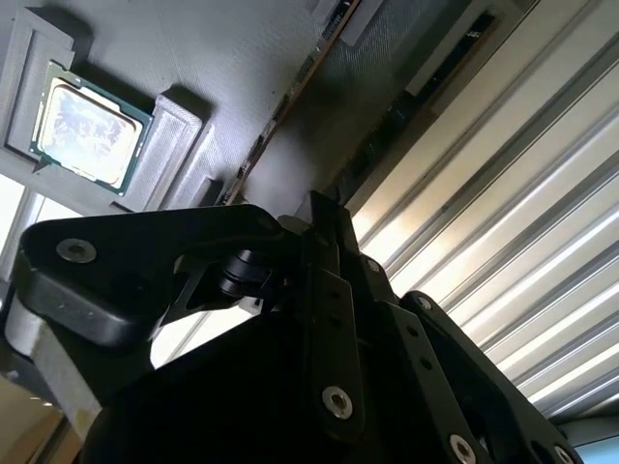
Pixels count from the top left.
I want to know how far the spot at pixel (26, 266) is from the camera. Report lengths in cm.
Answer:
6.5 centimetres
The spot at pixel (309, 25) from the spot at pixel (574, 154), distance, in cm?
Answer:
12.2 centimetres
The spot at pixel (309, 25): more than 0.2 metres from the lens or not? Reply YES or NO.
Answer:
NO
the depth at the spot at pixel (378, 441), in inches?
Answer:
2.6 inches
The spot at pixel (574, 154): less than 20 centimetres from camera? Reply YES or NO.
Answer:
YES
